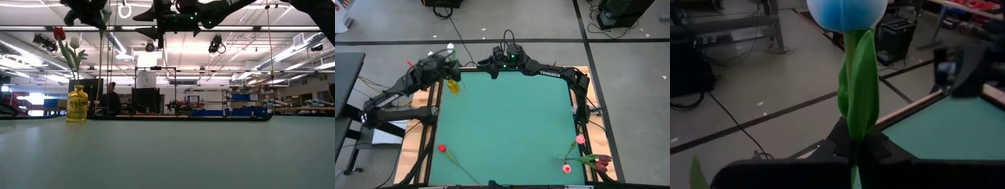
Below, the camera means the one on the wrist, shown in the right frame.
Say whether point <754, 22> sits closer to the lens than the stem at <854, 105> does.
Answer: no
distance camera point <681, 157>
Give it in m.
Answer: 1.35
What's the depth of point <911, 63> in this frame, in m?
Answer: 2.67
Guess how far point <726, 72> is from the lens. Give it in m.
Answer: 2.26
Given 3 m, is point <916, 8> nearer the camera than that?
Answer: no
Range to point <921, 68>, in m?
Answer: 2.59
